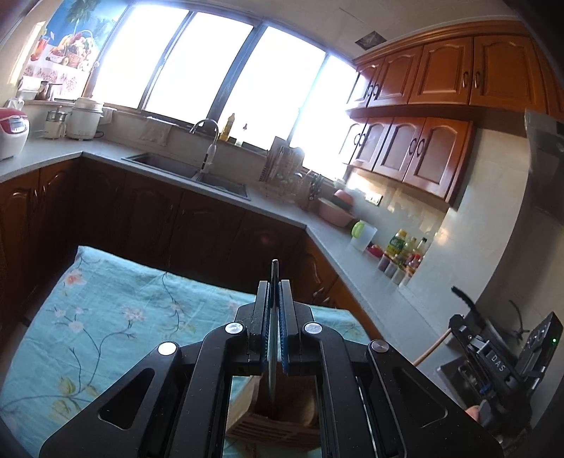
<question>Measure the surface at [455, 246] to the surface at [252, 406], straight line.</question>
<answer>895 millimetres</answer>
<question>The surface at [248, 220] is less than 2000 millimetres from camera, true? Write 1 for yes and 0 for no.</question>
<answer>1</answer>
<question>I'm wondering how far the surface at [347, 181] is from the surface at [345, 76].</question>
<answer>1036 millimetres</answer>
